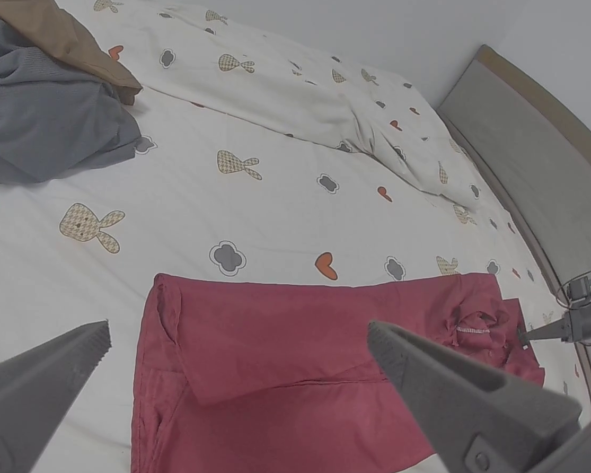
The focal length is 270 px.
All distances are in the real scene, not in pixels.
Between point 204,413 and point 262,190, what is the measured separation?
321mm

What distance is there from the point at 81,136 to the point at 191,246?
208 millimetres

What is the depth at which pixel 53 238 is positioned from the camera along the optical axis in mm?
240

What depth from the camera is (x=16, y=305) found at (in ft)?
0.616

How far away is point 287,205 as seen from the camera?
44.4cm

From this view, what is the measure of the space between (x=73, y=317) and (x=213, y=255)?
17.7 centimetres

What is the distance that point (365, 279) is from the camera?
43.0 centimetres

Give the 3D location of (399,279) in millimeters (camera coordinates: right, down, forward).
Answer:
(174, 73, 463)

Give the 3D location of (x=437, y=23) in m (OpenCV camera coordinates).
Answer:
(0.639, -0.835, 0.902)

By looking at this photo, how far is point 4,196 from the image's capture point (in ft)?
0.730

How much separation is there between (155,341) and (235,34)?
0.840 meters

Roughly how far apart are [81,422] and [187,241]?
0.230 metres

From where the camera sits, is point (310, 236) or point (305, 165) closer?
point (310, 236)

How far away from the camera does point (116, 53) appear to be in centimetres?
45.8

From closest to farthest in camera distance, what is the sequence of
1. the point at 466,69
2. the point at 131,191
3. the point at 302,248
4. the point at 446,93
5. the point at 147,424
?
the point at 147,424 < the point at 131,191 < the point at 302,248 < the point at 466,69 < the point at 446,93

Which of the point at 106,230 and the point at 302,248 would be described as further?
the point at 302,248

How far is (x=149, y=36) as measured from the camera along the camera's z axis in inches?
19.06

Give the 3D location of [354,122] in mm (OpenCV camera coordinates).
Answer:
(140, -251, 594)

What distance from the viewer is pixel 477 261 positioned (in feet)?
2.037

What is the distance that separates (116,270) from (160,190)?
13.5 cm

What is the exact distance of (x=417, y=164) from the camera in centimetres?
64.7

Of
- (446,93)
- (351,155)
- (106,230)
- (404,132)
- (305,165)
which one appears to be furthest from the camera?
(446,93)

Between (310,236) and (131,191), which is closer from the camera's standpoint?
(131,191)
